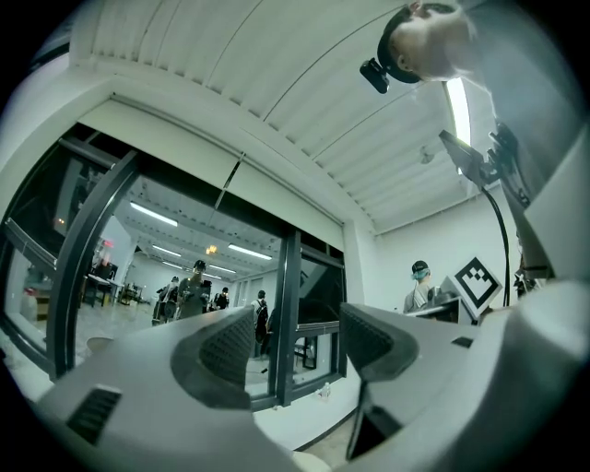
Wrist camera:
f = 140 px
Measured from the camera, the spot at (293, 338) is 101.8 centimeters away.
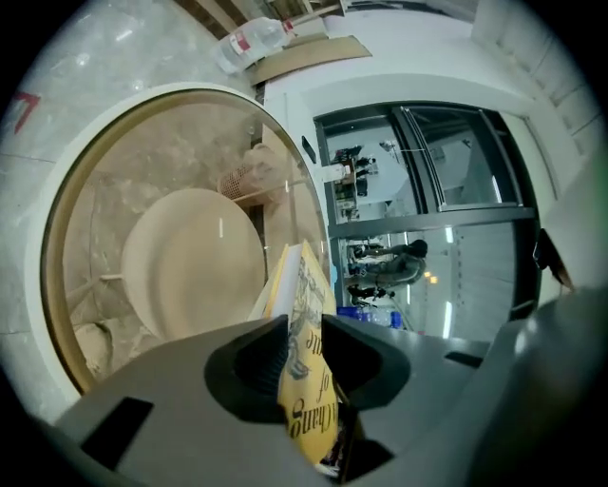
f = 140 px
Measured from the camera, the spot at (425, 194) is 66.9 centimeters away.
